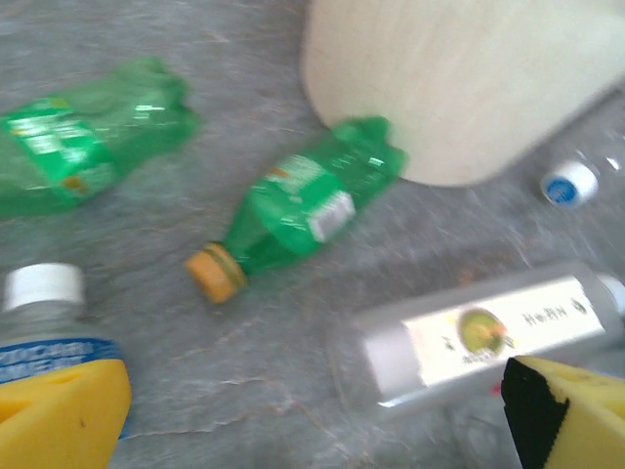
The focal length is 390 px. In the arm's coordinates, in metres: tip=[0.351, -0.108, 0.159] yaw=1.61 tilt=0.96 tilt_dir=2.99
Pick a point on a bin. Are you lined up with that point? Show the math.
Bin: at (470, 79)
Where the gripper would land if lowered vertically: (251, 410)
Offset right in the picture ≈ 0.101 m
Offset up in the picture ≈ 0.164 m
Picture right, in the arm's axes = (cos(yaw), sin(yaw)) = (cos(1.61), sin(1.61)) = (-0.039, 0.999)
Picture up, in the arm's axes = (-sin(yaw), cos(yaw)) = (-0.999, -0.039)
Move = offset right * picture right + offset up * picture up = 0.101 * (-0.039, 0.999) + 0.164 * (-0.999, -0.039) = (-0.168, 0.095) m
Goal = tip + move = (0.351, -0.108) + (-0.168, 0.095) = (0.183, -0.013) m
Distance to move = sqrt((-0.168)^2 + 0.095^2) = 0.193 m
Lined up (within 0.02 m)? 0.193 >= 0.02, so no
